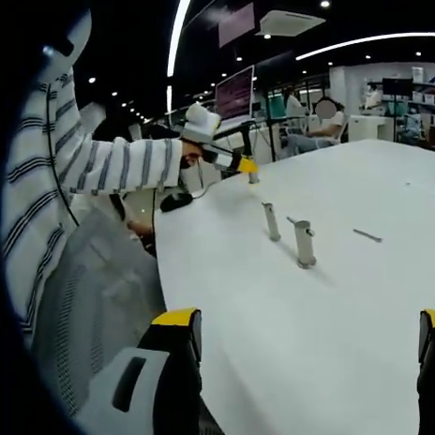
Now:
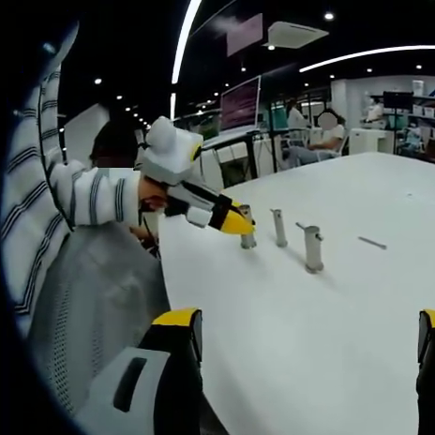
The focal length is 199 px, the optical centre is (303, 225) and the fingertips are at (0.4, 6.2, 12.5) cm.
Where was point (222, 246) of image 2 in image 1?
[217, 240]
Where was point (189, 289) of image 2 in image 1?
[184, 286]
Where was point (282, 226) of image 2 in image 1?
[274, 220]
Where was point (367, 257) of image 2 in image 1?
[361, 251]
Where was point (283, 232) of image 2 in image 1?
[276, 226]
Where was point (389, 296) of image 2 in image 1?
[383, 294]
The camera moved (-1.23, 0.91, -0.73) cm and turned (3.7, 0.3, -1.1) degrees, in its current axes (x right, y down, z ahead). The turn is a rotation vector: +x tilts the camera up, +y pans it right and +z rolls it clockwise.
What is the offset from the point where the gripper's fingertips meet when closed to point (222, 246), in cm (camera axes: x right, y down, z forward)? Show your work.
In image 1: (217, 240)
Lens distortion: small
With the camera's turn undone = (217, 240) rotated by (-3.7, -0.3, 1.1) degrees = (215, 251)
Parallax in x = 215 − 222 = -7 px, too small to triangulate
Depth by eye ≈ 33.7 cm
Right of the camera ≈ -14.7 cm
Down from the camera ≈ 3.8 cm
Offset = (right, down, depth) − fingertips = (-14.7, 3.8, 33.7) − (0.4, 6.2, 12.5) = (-15.1, -2.4, 21.2) cm
If I closed now, would that point be between the fingertips? no
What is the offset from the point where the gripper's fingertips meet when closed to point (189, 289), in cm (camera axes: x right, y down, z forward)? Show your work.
In image 1: (184, 286)
Lens distortion: too large to triangulate
Depth by eye ≈ 24.4 cm
Right of the camera ≈ -16.6 cm
Down from the camera ≈ 9.3 cm
Offset = (right, down, depth) − fingertips = (-16.6, 9.3, 24.4) − (0.4, 6.2, 12.5) = (-17.0, 3.1, 11.9) cm
If I closed now, would that point be between the fingertips? no
